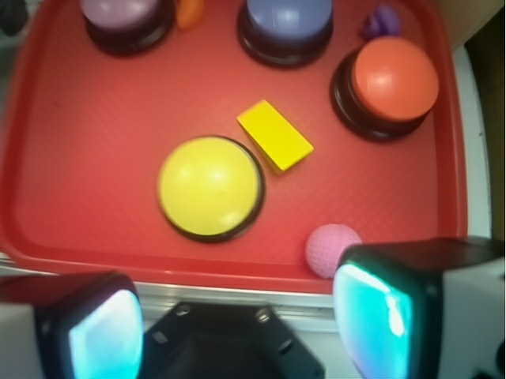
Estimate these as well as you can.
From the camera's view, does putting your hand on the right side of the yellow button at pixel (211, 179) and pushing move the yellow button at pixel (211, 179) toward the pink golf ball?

No.

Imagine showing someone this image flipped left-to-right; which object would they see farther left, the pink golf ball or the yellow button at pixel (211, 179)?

The pink golf ball.

